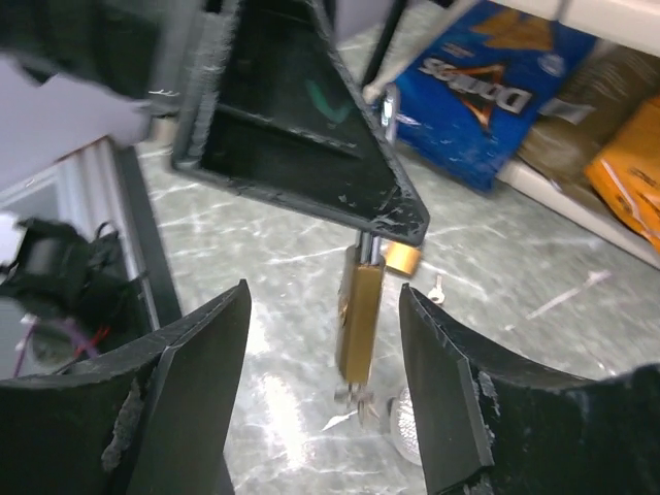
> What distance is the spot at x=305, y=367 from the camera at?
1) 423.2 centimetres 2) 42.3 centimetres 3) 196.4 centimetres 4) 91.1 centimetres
2)
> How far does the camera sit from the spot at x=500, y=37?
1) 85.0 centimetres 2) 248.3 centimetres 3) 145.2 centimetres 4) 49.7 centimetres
4)
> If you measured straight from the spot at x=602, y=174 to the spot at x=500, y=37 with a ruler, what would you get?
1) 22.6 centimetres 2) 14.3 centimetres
1)
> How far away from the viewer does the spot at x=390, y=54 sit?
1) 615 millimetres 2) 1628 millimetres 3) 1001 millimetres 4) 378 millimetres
1)
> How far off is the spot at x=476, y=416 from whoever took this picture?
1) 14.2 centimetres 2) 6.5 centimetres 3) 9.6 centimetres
2)
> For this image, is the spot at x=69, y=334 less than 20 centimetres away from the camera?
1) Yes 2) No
2)
